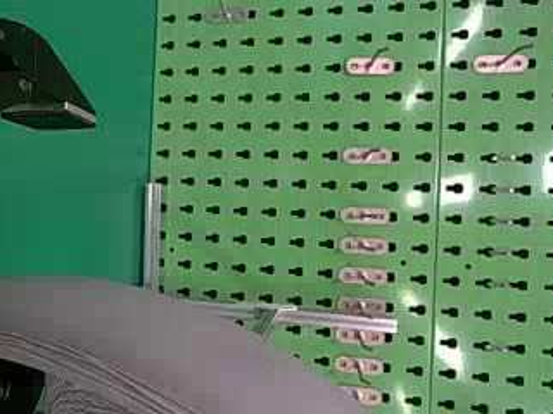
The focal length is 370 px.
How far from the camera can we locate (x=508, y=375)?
59.3 cm

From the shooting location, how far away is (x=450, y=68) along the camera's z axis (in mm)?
607

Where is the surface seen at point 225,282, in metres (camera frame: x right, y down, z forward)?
(-0.089, 0.130, 0.637)

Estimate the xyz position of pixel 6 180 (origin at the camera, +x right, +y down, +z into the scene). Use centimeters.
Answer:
(-26.6, -2.6, 34.8)

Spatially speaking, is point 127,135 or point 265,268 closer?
point 127,135

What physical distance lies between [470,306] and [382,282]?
0.453 feet

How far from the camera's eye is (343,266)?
2.029ft

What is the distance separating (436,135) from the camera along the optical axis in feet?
1.996

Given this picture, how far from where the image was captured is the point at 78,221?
1.518ft

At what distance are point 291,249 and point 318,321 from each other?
0.124 m

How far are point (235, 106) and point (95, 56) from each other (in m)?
0.233

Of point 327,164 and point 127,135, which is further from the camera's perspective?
point 327,164

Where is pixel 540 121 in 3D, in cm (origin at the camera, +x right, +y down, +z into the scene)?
(40.2, -13.1, 59.5)

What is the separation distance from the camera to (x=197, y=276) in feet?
2.105

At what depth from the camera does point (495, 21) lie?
0.602 meters

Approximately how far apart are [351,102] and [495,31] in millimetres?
245

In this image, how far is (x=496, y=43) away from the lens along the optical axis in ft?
1.972

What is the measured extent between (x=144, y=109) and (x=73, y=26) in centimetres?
19.6

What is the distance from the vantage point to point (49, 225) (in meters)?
0.409

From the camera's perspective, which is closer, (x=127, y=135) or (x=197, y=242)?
(x=127, y=135)

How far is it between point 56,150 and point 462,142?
58.0 centimetres
